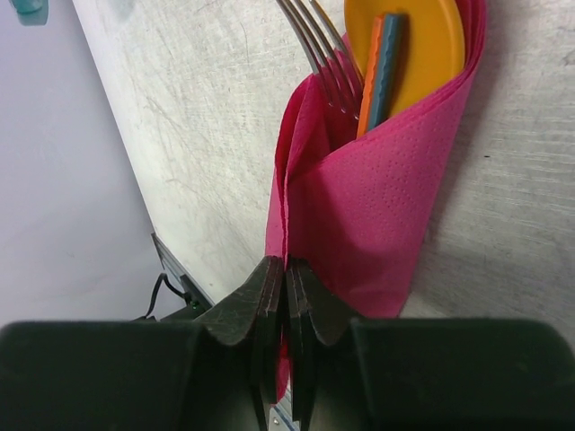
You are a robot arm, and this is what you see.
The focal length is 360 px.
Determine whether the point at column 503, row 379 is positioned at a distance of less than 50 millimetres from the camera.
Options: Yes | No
Yes
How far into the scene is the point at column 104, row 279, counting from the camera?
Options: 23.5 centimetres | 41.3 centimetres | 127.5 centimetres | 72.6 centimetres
72.6 centimetres
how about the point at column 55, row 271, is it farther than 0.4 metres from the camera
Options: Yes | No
Yes
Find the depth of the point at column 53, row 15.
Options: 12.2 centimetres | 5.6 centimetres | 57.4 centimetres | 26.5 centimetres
57.4 centimetres
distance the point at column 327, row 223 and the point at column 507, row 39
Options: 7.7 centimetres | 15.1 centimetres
7.7 centimetres
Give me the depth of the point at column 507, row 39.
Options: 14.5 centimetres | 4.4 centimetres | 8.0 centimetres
8.0 centimetres
